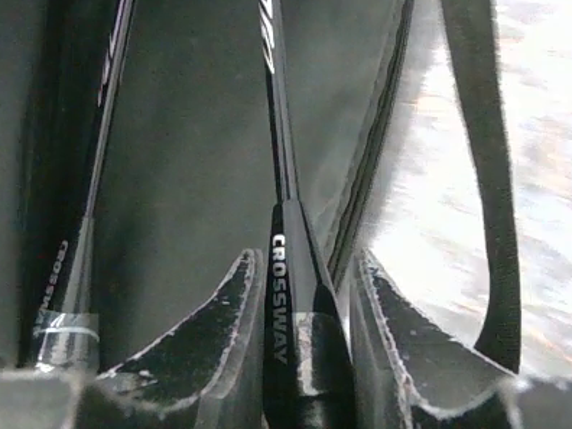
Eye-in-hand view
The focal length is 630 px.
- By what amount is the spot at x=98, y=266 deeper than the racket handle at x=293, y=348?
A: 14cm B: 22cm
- A: 14cm
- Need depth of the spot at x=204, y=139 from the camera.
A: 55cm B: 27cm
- B: 27cm
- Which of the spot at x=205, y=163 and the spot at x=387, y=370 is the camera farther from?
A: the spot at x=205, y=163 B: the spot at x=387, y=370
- A: the spot at x=205, y=163
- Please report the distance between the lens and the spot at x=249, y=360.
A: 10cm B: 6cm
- A: 10cm
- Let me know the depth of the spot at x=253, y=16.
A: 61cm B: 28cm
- B: 28cm
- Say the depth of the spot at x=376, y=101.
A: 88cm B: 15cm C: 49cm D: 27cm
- D: 27cm
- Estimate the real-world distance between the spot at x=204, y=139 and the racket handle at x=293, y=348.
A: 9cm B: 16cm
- B: 16cm
